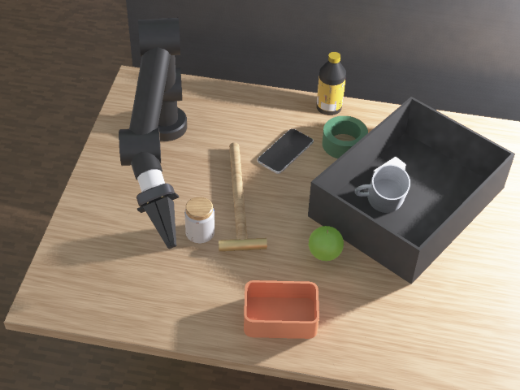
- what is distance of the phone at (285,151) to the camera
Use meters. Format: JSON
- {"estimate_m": 2.29}
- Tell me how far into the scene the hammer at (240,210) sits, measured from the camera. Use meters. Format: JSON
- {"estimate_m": 2.13}
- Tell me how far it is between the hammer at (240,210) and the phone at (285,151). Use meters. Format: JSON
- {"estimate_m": 0.25}
